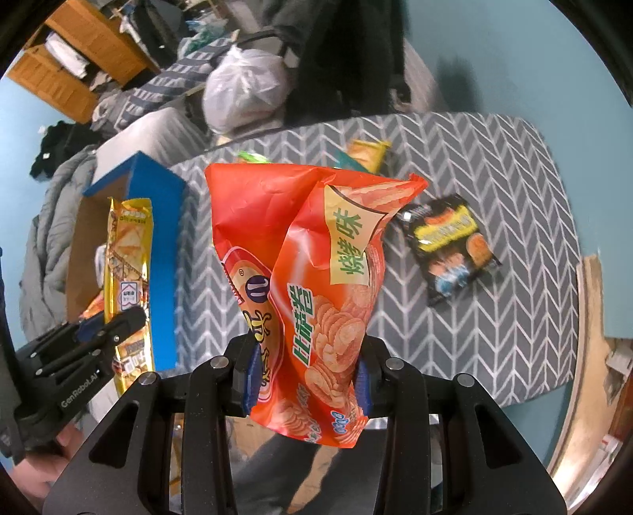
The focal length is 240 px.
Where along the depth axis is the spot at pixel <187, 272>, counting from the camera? 32.0 cm
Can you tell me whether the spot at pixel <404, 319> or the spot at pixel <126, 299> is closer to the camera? The spot at pixel <126, 299>
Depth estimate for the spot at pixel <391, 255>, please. 25.1 cm
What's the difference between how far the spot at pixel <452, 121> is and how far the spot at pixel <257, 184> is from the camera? 16.9 cm
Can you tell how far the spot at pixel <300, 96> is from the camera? 36.9 cm
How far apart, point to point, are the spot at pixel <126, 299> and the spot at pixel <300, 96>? 40.9 cm
